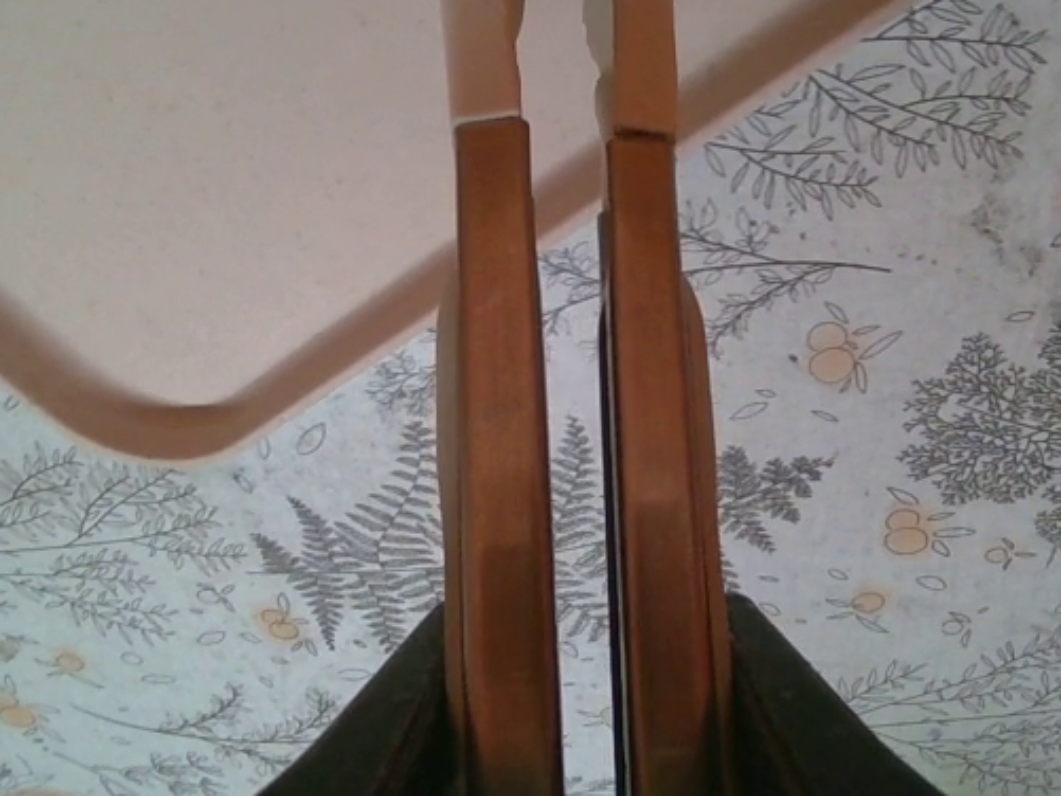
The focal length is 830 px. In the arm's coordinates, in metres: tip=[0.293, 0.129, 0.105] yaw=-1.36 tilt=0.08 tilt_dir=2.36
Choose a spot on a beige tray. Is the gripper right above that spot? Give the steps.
Beige tray: pixel (174, 174)
Spot straight below the gripper: (614, 288)
Gap right in the image ~ -0.091 m
Gap up in the image ~ 0.028 m
Image right, in the arm's axes = (cos(yaw), sin(yaw)) = (cos(-1.36), sin(-1.36)) = (0.209, -0.978)
Image up, in the arm's axes = (-sin(yaw), cos(yaw)) = (0.978, 0.209)
Move = gap right * image right + gap up * image up = -0.091 * (0.209, -0.978) + 0.028 * (0.978, 0.209) = (0.008, 0.095) m
Target = tip + move = (0.293, 0.129) + (0.008, 0.095) = (0.301, 0.224) m
Distance to move = sqrt(0.008**2 + 0.095**2) = 0.095 m
Lined up (within 0.02 m)? 0.095 >= 0.02, so no
